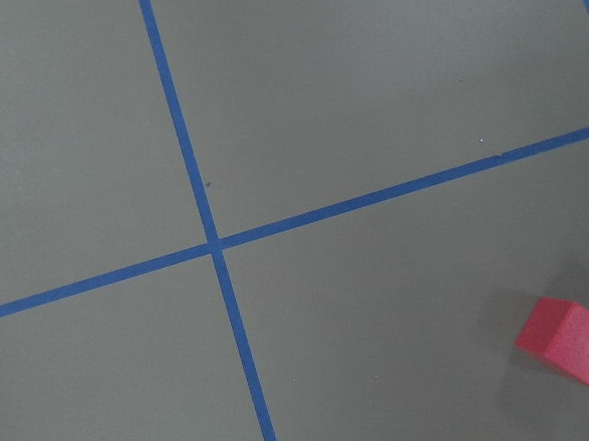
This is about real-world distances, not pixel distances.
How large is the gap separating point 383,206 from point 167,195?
0.193 m

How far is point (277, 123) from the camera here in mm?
422

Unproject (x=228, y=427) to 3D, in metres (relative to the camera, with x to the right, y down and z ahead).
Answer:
(-0.056, 0.175, 0.393)

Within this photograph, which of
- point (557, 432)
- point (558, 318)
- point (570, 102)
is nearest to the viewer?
point (558, 318)

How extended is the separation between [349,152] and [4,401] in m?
0.367

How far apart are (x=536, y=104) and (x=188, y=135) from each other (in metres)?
0.318

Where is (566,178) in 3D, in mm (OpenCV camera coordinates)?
(244, -37, 417)

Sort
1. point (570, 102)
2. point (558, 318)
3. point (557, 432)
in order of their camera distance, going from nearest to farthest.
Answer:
point (558, 318) → point (557, 432) → point (570, 102)

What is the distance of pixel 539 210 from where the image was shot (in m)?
0.414

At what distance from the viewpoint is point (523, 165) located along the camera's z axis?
0.419 metres

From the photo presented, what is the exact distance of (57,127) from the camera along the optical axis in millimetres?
421

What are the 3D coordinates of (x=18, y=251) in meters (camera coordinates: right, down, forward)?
(-0.242, 0.027, 0.409)

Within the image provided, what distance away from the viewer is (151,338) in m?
0.401

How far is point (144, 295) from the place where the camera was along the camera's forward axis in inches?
15.93

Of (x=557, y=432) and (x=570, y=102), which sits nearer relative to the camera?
(x=557, y=432)

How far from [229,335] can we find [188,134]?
0.597 ft

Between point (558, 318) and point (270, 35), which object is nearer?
point (558, 318)

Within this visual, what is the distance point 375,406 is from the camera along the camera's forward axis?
1.296 feet

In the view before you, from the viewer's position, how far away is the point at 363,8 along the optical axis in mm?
435

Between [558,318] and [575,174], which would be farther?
[575,174]

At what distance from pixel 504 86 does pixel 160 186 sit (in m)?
0.326

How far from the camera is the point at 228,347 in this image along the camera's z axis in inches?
15.75

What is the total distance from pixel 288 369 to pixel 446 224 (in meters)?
0.187
